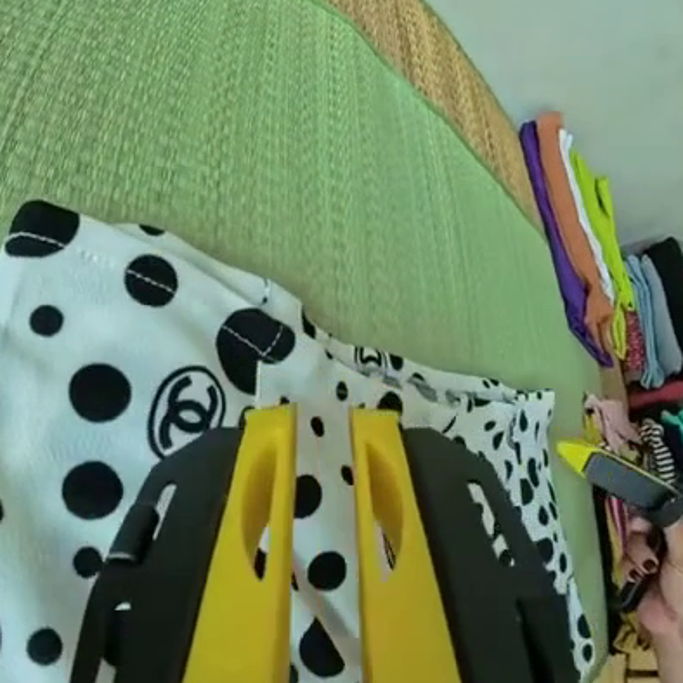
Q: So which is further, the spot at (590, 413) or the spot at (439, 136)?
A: spot at (590, 413)
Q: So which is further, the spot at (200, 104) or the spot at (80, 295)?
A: spot at (200, 104)
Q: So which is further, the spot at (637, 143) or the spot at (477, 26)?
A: spot at (637, 143)
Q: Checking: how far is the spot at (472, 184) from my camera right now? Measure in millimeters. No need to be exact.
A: 838
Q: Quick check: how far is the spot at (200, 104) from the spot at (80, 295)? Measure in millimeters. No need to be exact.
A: 221
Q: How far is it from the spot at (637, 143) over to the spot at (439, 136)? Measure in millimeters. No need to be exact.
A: 1075
